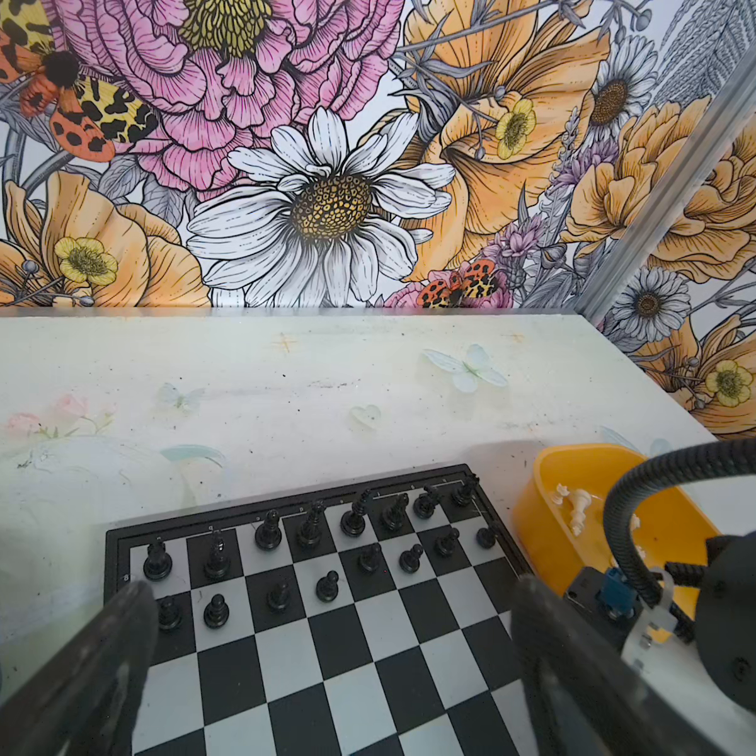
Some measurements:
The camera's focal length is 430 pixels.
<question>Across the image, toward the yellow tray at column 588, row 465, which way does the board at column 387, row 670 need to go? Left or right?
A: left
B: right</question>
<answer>B: right</answer>
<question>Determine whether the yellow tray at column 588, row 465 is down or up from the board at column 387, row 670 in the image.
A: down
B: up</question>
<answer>B: up</answer>
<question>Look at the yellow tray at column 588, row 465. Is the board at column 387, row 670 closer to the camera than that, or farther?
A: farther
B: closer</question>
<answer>B: closer</answer>
